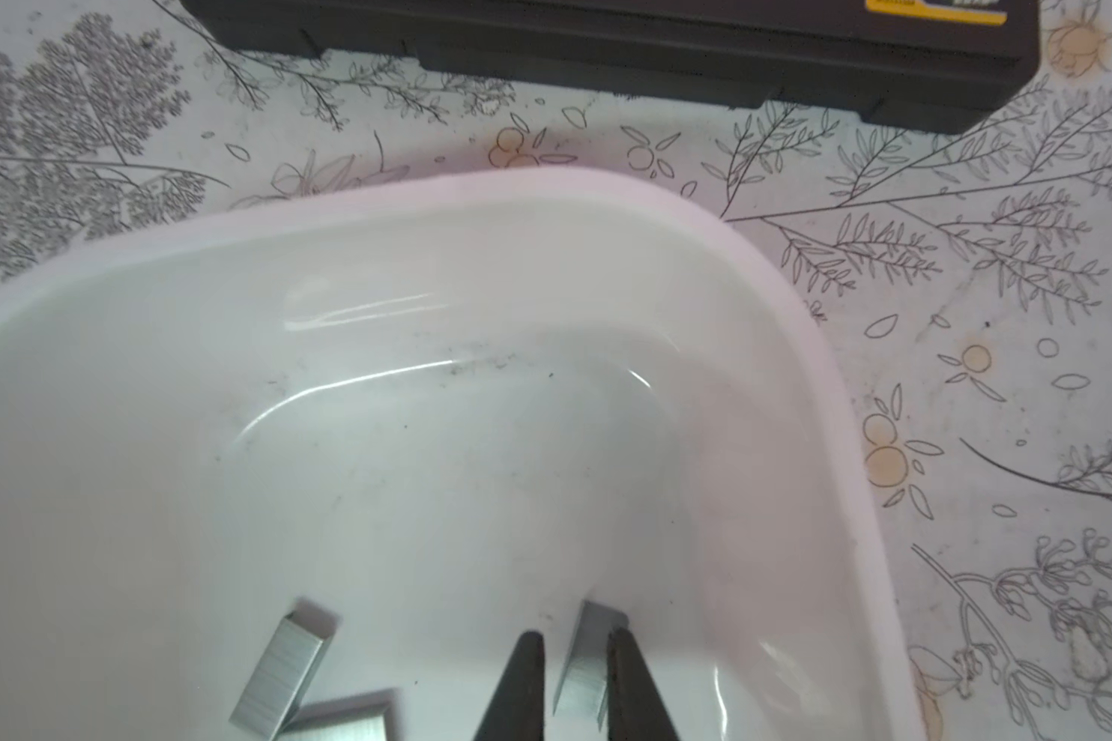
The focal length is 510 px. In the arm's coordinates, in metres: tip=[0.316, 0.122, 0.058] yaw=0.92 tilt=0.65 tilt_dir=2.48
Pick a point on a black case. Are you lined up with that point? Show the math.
Black case: at (715, 20)
Spot straight below the gripper: (568, 603)
Offset right in the picture ≈ 0.041 m
Offset up in the picture ≈ 0.146 m
Picture right, in the arm's axes = (cos(yaw), sin(yaw)) = (cos(0.92), sin(0.92)) = (0.606, 0.796)
Picture up, in the arm's axes = (-sin(yaw), cos(yaw)) = (-0.796, 0.606)
Move = offset right × picture right + offset up × picture up = 0.041 × (0.606, 0.796) + 0.146 × (-0.796, 0.606) = (-0.091, 0.121) m
Target = tip + move = (0.316, 0.122) + (-0.091, 0.121) = (0.225, 0.243) m
Distance to move = √((-0.091)² + 0.121²) = 0.151 m
Lined up (within 0.02 m)? 0.151 ≥ 0.02, so no
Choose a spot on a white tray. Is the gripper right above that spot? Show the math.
White tray: at (446, 407)
Spot straight below the gripper: (568, 603)
Offset right in the picture ≈ -0.035 m
Offset up in the picture ≈ 0.050 m
Picture right, in the arm's axes = (cos(yaw), sin(yaw)) = (cos(0.92), sin(0.92)) = (0.606, 0.796)
Picture up, in the arm's axes = (-sin(yaw), cos(yaw)) = (-0.796, 0.606)
Move = offset right × picture right + offset up × picture up = -0.035 × (0.606, 0.796) + 0.050 × (-0.796, 0.606) = (-0.061, 0.002) m
Target = tip + move = (0.316, 0.122) + (-0.061, 0.002) = (0.255, 0.124) m
Distance to move = √((-0.061)² + 0.002²) = 0.061 m
Lined up (within 0.02 m)? 0.061 ≥ 0.02, so no
